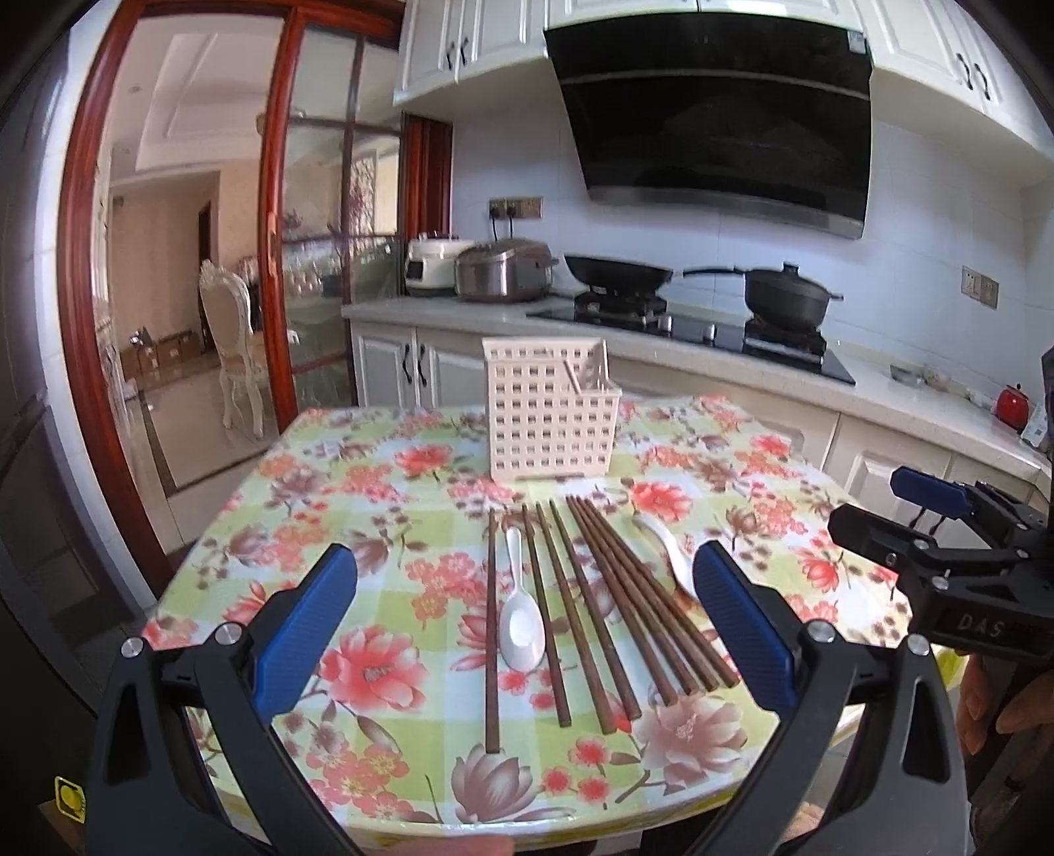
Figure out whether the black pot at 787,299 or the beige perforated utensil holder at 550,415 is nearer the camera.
beige perforated utensil holder
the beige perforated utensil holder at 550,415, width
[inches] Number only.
5.8
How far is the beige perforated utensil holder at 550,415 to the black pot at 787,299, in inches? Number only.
28.1
